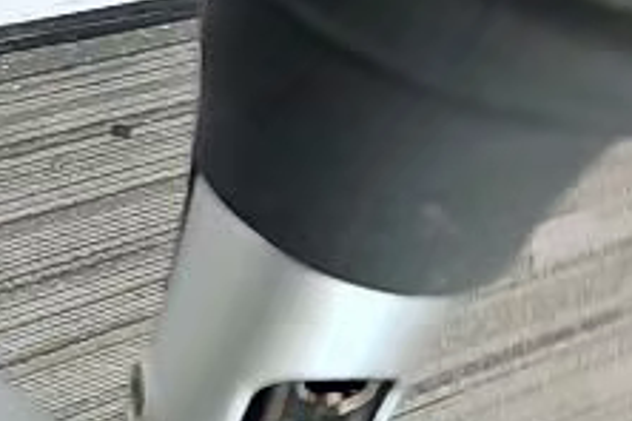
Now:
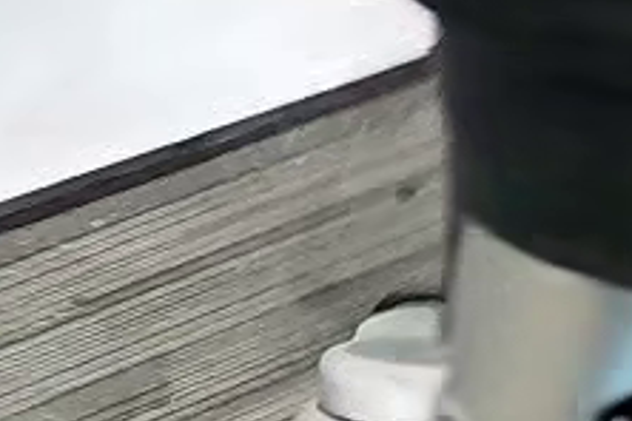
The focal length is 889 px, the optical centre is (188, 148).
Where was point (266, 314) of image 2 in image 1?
out of view
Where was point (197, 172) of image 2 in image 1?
out of view
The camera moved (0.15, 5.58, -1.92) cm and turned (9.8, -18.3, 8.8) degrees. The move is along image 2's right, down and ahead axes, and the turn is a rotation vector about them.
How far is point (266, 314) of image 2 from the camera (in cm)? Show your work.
Match in image 1: out of view, so can't triangulate
Depth ~ 60.0 cm
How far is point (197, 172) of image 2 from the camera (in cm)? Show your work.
Match in image 1: out of view, so can't triangulate
Depth ~ 61.7 cm
